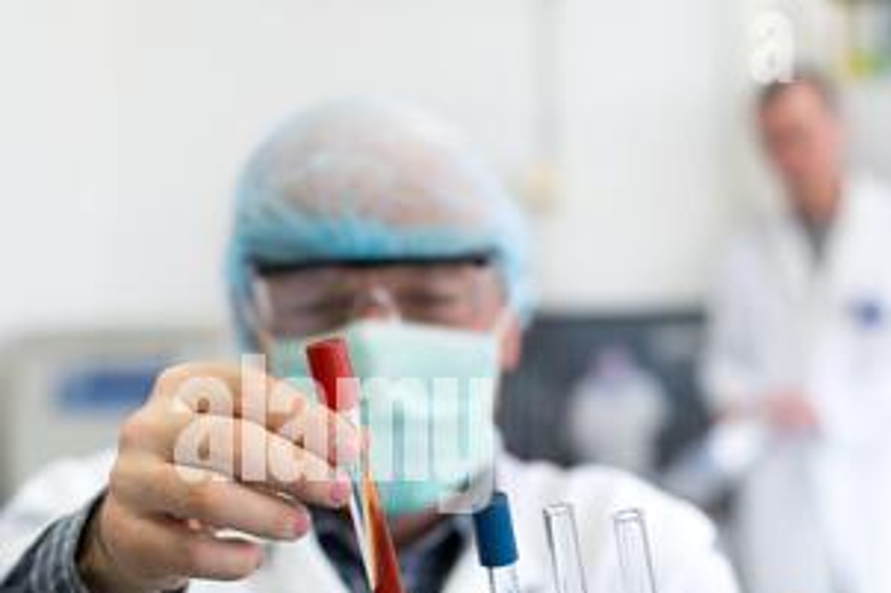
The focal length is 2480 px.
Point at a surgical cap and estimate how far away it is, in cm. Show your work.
Pixel: (370, 196)
Endpoints: (237, 193), (514, 205)
Apparent size = sqrt((514 - 237)^2 + (205 - 193)^2) = 277 px
Actual size ≈ 20.7 cm
Distance = focal length * actual size / apparent size = 2480 * 20.7 / 277 = 185.3 cm
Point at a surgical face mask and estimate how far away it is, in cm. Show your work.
Pixel: (417, 405)
Endpoints: (346, 328), (479, 473)
Apparent size = sqrt((479 - 346)^2 + (473 - 328)^2) = 197 px
Actual size ≈ 12.5 cm
Distance = focal length * actual size / apparent size = 2480 * 12.5 / 197 = 157.4 cm
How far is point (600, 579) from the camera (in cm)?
144.8
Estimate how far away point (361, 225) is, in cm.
180.3
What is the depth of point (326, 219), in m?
1.81
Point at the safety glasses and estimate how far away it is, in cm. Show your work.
Pixel: (373, 296)
Endpoints: (252, 299), (503, 290)
Apparent size = sqrt((503 - 252)^2 + (299 - 290)^2) = 251 px
Actual size ≈ 17.9 cm
Distance = focal length * actual size / apparent size = 2480 * 17.9 / 251 = 176.9 cm
